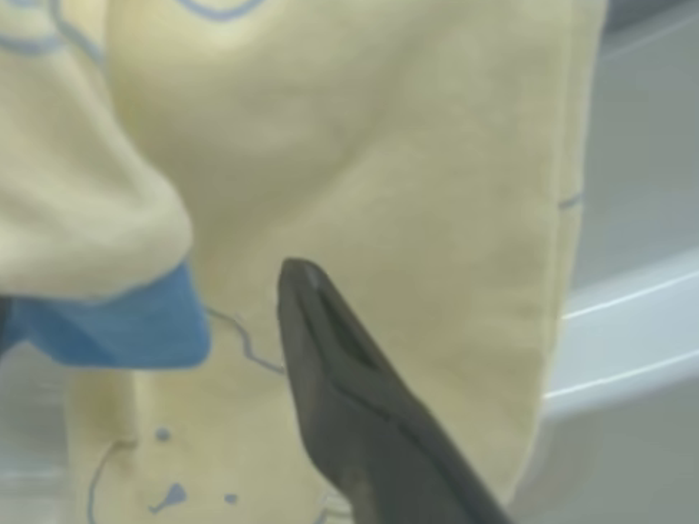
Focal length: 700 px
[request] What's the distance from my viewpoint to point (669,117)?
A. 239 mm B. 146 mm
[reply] B
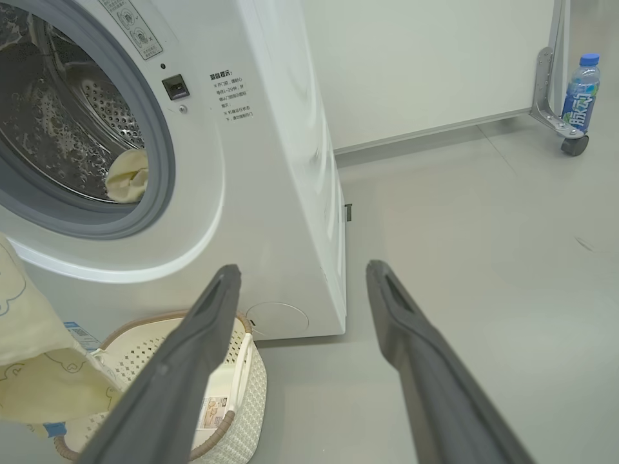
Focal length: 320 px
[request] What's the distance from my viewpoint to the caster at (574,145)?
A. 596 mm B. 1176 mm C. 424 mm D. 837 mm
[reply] D
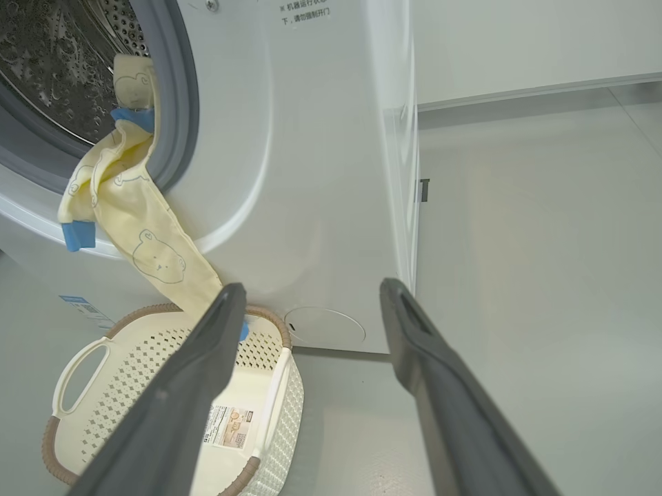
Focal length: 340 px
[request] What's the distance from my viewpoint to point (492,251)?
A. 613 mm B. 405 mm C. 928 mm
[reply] A
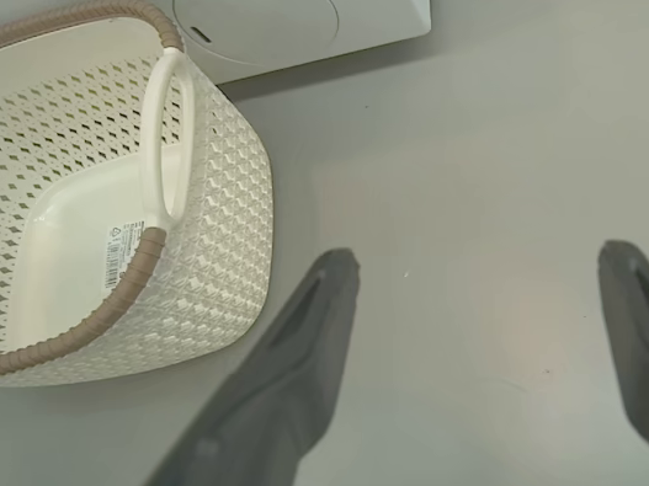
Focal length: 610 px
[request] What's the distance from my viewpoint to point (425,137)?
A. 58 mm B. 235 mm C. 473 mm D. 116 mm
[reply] C
